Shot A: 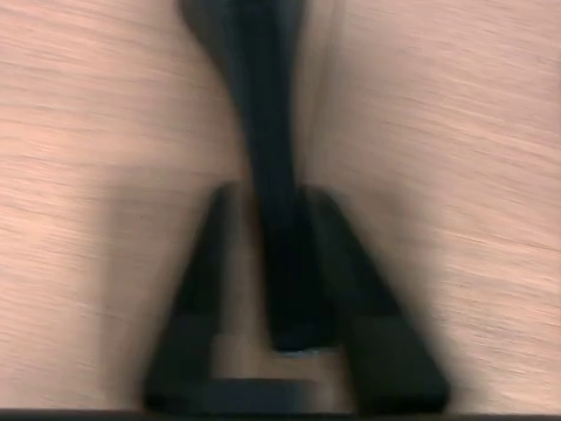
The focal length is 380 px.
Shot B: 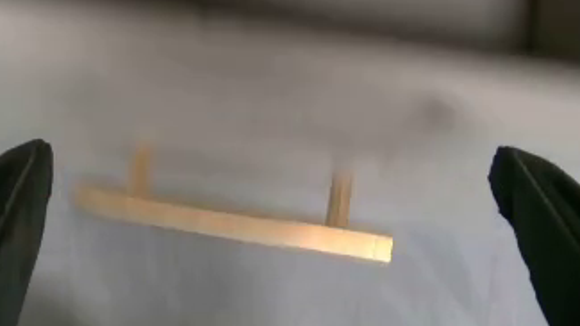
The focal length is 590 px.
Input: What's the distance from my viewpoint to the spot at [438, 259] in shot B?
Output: The depth of the spot at [438, 259] in shot B is 69.6 cm.
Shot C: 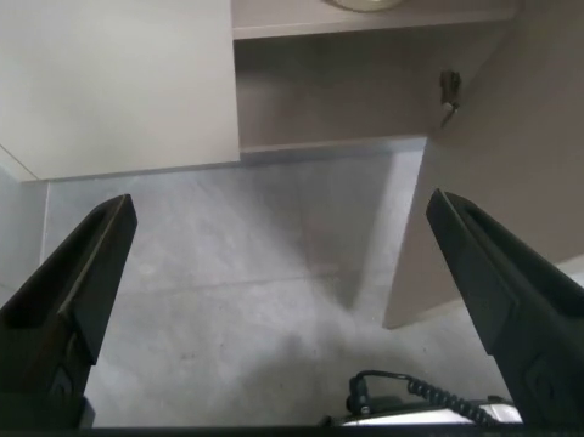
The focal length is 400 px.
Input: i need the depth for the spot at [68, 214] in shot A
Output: Relative to the camera, the spot at [68, 214] in shot A sits at a depth of 13.2 cm.
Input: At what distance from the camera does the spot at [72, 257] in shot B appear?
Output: The distance from the camera to the spot at [72, 257] in shot B is 66.0 cm.
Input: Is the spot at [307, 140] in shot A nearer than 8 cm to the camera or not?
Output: no
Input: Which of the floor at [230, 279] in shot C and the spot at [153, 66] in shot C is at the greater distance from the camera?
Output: Out of the floor at [230, 279] in shot C and the spot at [153, 66] in shot C, the one further from the camera is the floor at [230, 279] in shot C.
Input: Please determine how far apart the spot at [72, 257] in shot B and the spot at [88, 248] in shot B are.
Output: The vector from the spot at [72, 257] in shot B to the spot at [88, 248] in shot B has a length of 2.1 cm.
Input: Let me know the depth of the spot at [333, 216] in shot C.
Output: The spot at [333, 216] in shot C has a depth from the camera of 85.8 cm.
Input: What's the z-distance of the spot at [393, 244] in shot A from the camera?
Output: The spot at [393, 244] in shot A sits 14.7 cm from the camera.
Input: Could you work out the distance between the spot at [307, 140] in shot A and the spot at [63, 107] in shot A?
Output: The spot at [307, 140] in shot A and the spot at [63, 107] in shot A sit about 9.4 cm from each other.
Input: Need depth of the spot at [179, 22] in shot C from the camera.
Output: The range from the camera to the spot at [179, 22] in shot C is 45.5 cm.
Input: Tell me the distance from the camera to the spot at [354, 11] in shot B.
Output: Measured from the camera, the spot at [354, 11] in shot B is 36.7 cm away.
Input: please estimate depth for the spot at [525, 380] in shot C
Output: The photo places the spot at [525, 380] in shot C at a depth of 8.9 cm.
